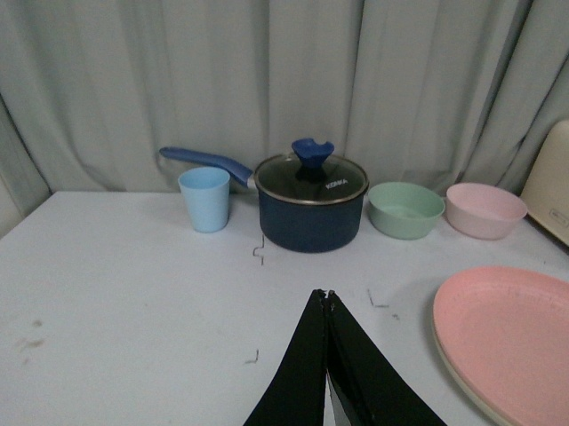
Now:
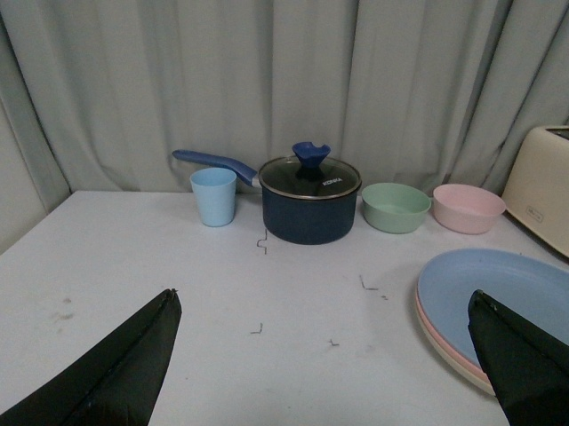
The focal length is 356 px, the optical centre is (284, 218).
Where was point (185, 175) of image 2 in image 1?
[174, 174]
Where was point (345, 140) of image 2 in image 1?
[350, 136]
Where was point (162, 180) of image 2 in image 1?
[149, 180]
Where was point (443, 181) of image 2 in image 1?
[456, 179]
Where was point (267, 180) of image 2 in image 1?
[263, 182]
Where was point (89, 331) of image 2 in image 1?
[60, 361]
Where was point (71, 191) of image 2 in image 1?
[51, 191]
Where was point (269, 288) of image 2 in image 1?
[267, 307]
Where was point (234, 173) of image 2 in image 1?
[227, 173]
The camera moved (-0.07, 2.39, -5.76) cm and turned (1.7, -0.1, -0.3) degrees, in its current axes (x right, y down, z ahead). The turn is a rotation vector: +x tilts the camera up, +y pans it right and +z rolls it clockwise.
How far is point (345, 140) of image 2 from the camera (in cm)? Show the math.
Match in image 1: (350, 136)
Lens distortion: small
Without the rotation = (350, 136) rotated by (-1.7, 0.1, 0.3) degrees = (351, 147)
Disparity in y = 147 - 140 = 7 px, too small to triangulate
Depth ≈ 63.8 cm
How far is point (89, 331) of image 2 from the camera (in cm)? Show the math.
Match in image 1: (60, 361)
Lens distortion: small
Without the rotation = (60, 361) rotated by (-1.7, 0.1, 0.3) degrees = (57, 372)
Disparity in y = 372 - 331 = 41 px
Pixels from centre = 372 - 218 = 154 px
Depth = (focal length * move down - pixels from centre * move ahead) / disparity = (356 * 2.39 - 154 * (-5.76)) / 41 = (850.84 - (-887.04)) / 41 = 1737.88 / 41 = 42.4 cm
